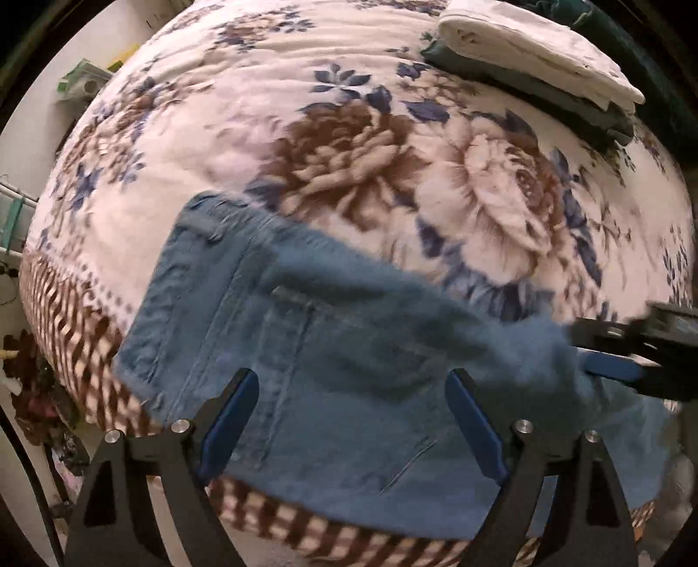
(1) Give the 3D distance separating the spot at pixel x=417, y=479 and the jeans located at x=332, y=349. I need it in centimeters.
Solution: Roughly 12.5 centimeters
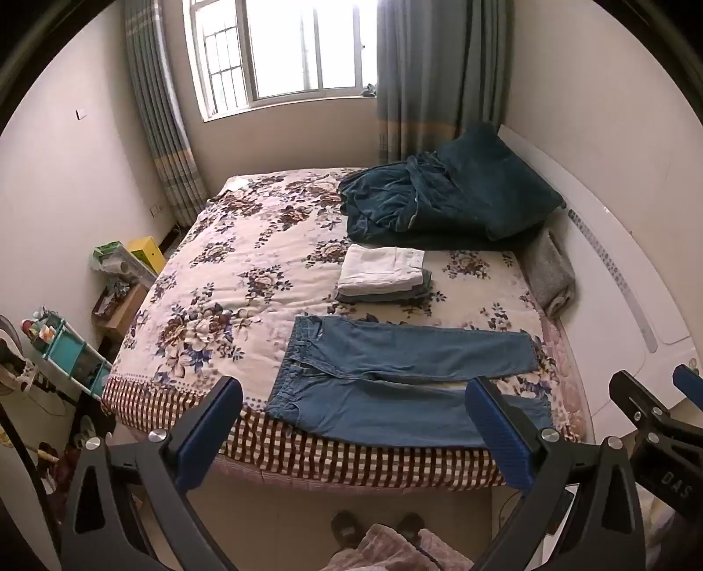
(2) Give the 3D distance separating the bed located at x=211, y=272 and the spot at pixel x=321, y=134. I need it in centimeters.
Solution: Roughly 139.9 centimeters
